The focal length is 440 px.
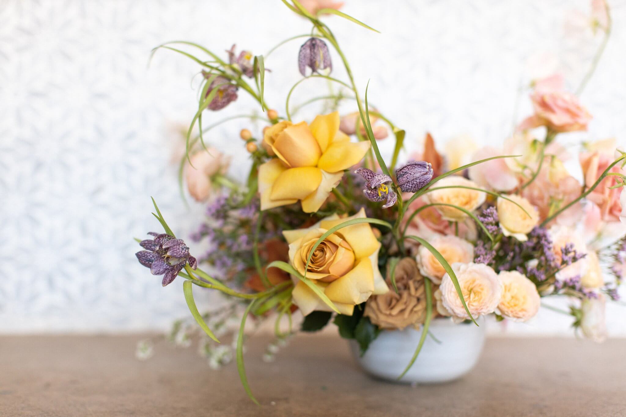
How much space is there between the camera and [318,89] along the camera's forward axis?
0.90m

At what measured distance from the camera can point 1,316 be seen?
0.91 m

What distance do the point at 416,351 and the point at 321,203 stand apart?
0.22 m

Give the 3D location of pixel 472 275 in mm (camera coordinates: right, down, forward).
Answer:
(177, 74, 488)

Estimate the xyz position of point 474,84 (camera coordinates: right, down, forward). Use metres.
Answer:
(0.34, -0.26, 0.92)

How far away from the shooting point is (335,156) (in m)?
0.49

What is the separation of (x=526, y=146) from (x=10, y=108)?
955 mm

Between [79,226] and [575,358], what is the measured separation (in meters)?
0.98

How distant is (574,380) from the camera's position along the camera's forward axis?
675 mm

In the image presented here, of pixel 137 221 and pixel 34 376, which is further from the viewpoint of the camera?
pixel 137 221

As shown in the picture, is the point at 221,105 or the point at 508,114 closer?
the point at 221,105

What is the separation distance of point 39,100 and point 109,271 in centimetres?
37

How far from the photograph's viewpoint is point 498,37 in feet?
3.01

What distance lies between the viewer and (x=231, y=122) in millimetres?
906

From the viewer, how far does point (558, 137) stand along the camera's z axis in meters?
0.94

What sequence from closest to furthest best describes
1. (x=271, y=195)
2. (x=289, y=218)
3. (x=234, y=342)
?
(x=271, y=195) → (x=289, y=218) → (x=234, y=342)

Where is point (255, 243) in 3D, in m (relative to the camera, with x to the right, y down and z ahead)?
(-0.08, 0.05, 0.58)

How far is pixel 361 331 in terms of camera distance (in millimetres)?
570

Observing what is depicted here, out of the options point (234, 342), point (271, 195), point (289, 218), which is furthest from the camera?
point (234, 342)

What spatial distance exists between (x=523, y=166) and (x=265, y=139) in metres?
0.33

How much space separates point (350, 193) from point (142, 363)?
0.47 meters

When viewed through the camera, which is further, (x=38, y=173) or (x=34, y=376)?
(x=38, y=173)

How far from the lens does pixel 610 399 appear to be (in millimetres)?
596
